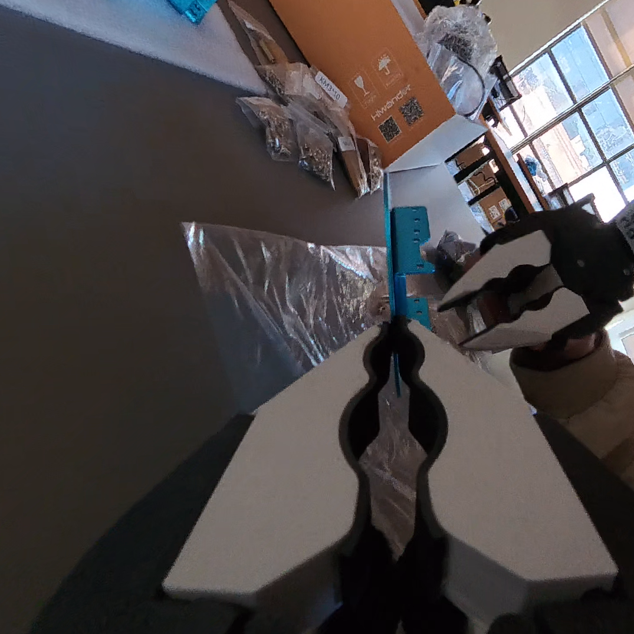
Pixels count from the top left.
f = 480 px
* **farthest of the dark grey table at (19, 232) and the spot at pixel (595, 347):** the spot at pixel (595, 347)
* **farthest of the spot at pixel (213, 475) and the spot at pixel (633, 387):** the spot at pixel (633, 387)
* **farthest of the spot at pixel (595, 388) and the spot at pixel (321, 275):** the spot at pixel (595, 388)
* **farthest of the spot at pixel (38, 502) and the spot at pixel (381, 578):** the spot at pixel (381, 578)
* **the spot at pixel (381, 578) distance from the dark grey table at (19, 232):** 6.8 inches
